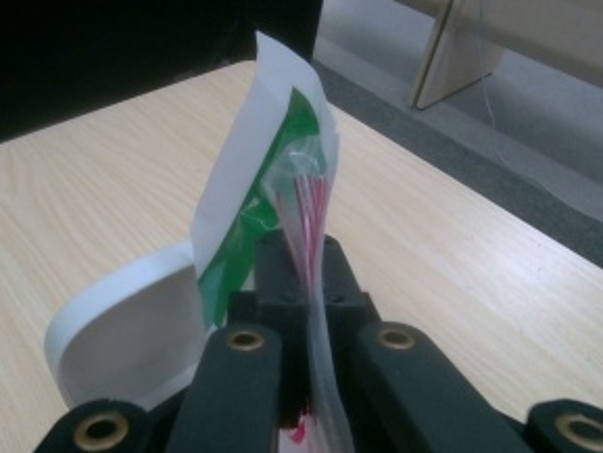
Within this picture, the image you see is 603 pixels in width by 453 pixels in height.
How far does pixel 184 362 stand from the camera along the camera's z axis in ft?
0.613

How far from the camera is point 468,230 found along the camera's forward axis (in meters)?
0.440

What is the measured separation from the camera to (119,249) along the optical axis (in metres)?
0.363

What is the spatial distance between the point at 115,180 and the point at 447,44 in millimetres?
1615

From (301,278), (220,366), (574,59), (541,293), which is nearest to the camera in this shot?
(220,366)

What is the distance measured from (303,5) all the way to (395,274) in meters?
1.147

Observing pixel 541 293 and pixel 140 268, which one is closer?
pixel 140 268

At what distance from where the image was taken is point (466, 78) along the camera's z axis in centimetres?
202.6

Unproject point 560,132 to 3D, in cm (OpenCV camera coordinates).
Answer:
(102.6, -37.5, 194.5)

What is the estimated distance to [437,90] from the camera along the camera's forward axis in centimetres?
190.8

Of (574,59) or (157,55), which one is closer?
(157,55)

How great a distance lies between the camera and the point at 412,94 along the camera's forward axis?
1886 mm

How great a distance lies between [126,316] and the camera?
135mm

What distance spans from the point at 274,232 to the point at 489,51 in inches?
86.53

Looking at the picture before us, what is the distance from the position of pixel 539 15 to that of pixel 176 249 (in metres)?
1.701

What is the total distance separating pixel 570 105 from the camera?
2111mm

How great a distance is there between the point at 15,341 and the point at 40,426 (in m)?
0.068

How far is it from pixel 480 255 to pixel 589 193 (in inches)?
59.72

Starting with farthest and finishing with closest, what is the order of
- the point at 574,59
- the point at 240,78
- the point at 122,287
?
1. the point at 574,59
2. the point at 240,78
3. the point at 122,287

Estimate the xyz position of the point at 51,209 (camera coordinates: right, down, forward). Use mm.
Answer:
(-223, -15, 382)

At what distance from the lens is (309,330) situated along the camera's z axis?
3.16 inches

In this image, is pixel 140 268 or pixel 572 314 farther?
pixel 572 314

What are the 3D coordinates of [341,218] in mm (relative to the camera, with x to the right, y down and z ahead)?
(35, -8, 427)
